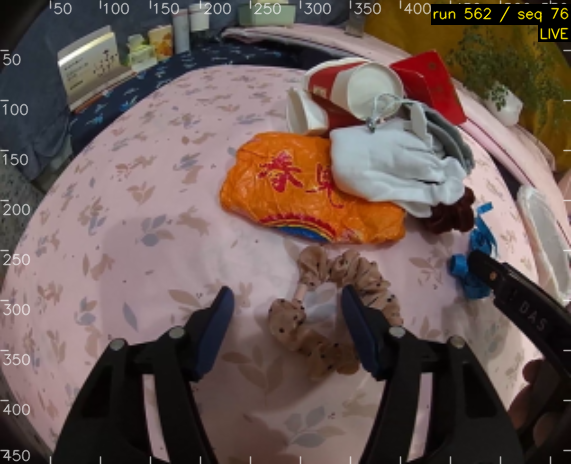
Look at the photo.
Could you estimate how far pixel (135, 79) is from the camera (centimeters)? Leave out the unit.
38.4
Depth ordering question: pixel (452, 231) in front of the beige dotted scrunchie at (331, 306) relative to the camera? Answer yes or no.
no
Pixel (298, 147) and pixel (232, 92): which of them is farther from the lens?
pixel (232, 92)
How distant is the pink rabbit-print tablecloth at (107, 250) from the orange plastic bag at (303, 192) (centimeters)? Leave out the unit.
15.4
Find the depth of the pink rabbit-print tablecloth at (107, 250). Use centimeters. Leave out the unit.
12.7
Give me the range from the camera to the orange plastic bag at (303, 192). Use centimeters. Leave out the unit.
13.9
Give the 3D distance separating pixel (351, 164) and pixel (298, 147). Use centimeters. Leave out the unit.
4.3
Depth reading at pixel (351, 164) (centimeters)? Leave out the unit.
13.3
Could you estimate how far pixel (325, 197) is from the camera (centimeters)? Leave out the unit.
13.9
